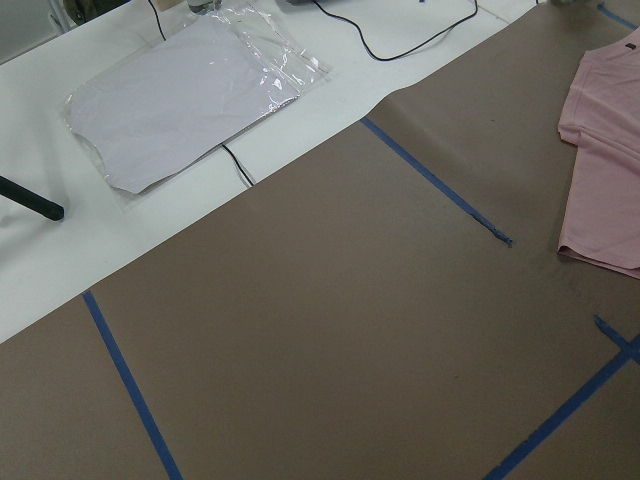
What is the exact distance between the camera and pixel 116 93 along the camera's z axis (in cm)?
84.0

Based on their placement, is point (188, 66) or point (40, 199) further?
point (188, 66)

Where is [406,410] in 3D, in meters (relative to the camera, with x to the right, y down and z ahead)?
(0.079, 0.154, 0.428)

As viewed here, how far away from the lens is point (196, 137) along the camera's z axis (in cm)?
76.9

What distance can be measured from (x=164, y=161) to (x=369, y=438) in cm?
53.9

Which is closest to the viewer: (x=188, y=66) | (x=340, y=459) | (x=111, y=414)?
(x=340, y=459)

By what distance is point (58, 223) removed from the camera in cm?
71.4

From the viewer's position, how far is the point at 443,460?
1.325 feet

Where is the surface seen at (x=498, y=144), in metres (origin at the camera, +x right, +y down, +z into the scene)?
(0.219, -0.121, 0.573)

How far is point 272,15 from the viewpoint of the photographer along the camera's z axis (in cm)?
92.3

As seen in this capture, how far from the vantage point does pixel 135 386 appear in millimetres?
467

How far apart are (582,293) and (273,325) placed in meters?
0.315

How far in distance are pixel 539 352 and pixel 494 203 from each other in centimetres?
17.4

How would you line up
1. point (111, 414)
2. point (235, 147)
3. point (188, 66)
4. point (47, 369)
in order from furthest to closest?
point (188, 66) > point (235, 147) > point (47, 369) > point (111, 414)

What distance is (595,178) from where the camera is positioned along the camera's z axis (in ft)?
1.749

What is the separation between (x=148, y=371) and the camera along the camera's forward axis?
18.63 inches

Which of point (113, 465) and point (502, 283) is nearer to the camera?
point (113, 465)

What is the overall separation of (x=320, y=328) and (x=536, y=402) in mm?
211

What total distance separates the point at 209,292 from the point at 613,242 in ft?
1.430

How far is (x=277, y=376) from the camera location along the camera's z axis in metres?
0.457

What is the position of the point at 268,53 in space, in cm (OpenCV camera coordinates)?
(-9.6, -35.1, 86.3)

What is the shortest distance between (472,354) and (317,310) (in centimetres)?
15.9
